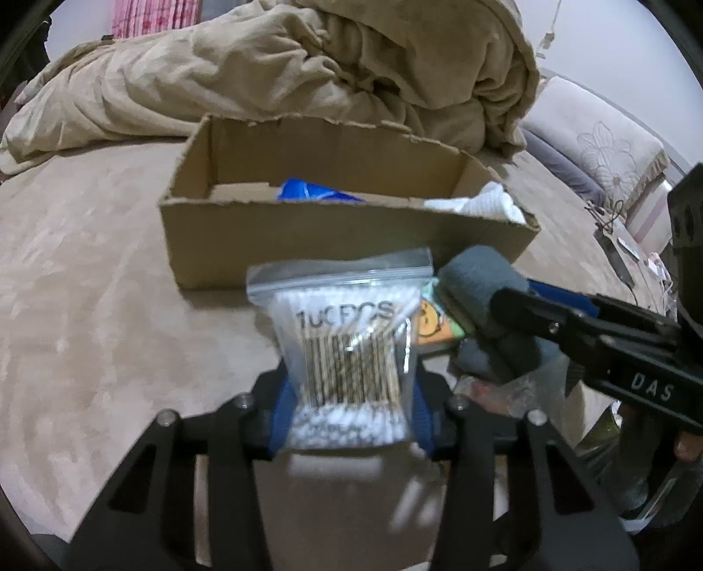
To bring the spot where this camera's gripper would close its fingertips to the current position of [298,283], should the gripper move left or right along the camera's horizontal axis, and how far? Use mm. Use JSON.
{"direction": "left", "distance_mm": 22}

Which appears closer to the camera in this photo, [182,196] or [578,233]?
[182,196]

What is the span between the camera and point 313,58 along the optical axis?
27.6cm

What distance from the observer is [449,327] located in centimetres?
14.5

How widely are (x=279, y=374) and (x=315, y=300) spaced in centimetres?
3.2

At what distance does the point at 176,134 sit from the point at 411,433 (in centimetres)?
41.5

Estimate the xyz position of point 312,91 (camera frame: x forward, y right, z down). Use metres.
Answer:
(0.296, -0.051, -0.263)

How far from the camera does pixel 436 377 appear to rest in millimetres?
94

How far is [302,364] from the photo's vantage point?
99 mm

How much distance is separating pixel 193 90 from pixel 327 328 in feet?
1.194

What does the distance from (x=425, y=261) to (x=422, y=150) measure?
0.529ft

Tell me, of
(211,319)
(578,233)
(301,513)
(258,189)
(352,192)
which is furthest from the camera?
(578,233)

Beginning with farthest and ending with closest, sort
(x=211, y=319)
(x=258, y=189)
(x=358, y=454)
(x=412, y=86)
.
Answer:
1. (x=412, y=86)
2. (x=258, y=189)
3. (x=211, y=319)
4. (x=358, y=454)

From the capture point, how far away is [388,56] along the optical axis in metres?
0.287

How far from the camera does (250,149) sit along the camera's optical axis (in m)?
0.189

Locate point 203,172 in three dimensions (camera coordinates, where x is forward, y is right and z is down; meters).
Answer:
(0.172, -0.112, -0.086)

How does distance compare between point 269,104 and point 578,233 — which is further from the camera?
point 578,233

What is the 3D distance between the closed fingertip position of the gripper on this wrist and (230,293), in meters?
0.078

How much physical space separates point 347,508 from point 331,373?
76 mm

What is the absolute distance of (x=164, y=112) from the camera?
25.2 centimetres

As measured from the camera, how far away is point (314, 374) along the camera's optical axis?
0.098 metres

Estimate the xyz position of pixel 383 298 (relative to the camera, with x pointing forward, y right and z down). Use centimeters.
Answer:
(10.8, 1.4, 0.6)

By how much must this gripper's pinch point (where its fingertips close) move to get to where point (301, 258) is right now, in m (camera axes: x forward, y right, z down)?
(0.008, -0.025, -0.048)

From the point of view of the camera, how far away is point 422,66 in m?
0.280

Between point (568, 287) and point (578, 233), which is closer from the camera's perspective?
point (568, 287)

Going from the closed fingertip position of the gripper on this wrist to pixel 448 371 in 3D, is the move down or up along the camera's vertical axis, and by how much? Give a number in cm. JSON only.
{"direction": "down", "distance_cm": 2.0}

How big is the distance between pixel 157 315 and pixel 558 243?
0.491 meters
